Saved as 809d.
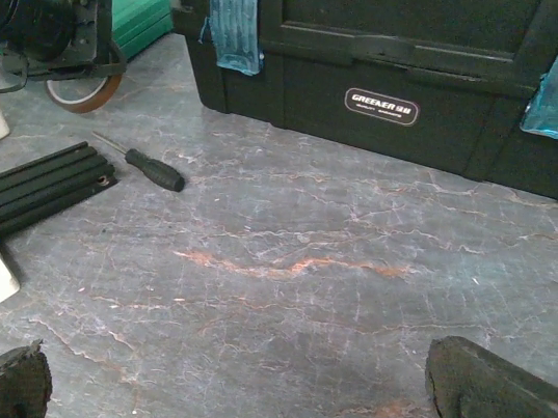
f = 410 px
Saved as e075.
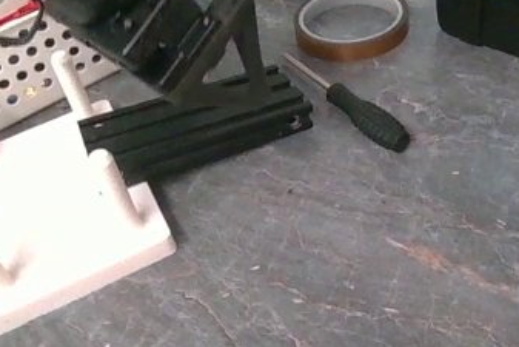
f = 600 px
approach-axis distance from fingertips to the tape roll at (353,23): 42 centimetres
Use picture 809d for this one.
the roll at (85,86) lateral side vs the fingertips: Left
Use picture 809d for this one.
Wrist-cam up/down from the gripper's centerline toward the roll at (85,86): Up
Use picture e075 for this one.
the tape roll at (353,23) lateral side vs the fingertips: Right
